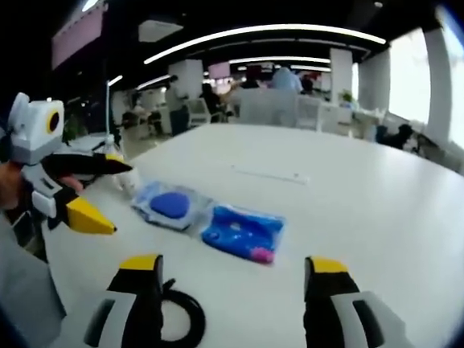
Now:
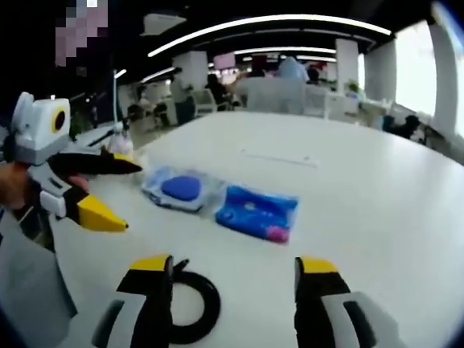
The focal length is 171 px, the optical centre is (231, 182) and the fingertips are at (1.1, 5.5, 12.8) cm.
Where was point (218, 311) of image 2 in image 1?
[203, 328]
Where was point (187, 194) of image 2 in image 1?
[175, 211]
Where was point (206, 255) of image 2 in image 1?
[193, 274]
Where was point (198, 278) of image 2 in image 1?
[184, 297]
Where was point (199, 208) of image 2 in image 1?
[186, 227]
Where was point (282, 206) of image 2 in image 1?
[268, 228]
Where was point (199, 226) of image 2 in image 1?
[186, 245]
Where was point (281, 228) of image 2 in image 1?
[266, 250]
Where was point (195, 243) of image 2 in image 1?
[182, 262]
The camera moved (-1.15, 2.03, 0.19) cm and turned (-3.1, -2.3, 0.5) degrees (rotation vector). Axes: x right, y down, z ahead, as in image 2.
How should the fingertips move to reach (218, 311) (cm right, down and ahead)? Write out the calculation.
Match in image 1: (203, 328)
Lens distortion: too large to triangulate
Depth by eye ≈ 16.1 cm
Right of the camera ≈ -1.6 cm
Down from the camera ≈ 15.5 cm
Offset = (right, down, depth) - fingertips = (-1.6, 15.5, 16.1) - (1.1, 5.5, 12.8) = (-2.7, 10.0, 3.3) cm
Would closing now pinch that exact spot? no
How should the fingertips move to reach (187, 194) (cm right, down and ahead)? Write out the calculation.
Match in image 1: (175, 211)
Lens distortion: small
Corrected for the turn = (175, 211) rotated by (3.1, 2.3, -0.5) degrees = (183, 202)
Disparity in y = 202 - 194 = 8 px, too small to triangulate
Depth by eye ≈ 35.7 cm
Right of the camera ≈ -9.3 cm
Down from the camera ≈ 2.4 cm
Offset = (right, down, depth) - fingertips = (-9.3, 2.4, 35.7) - (1.1, 5.5, 12.8) = (-10.4, -3.1, 22.9) cm
Would closing now pinch that exact spot? no
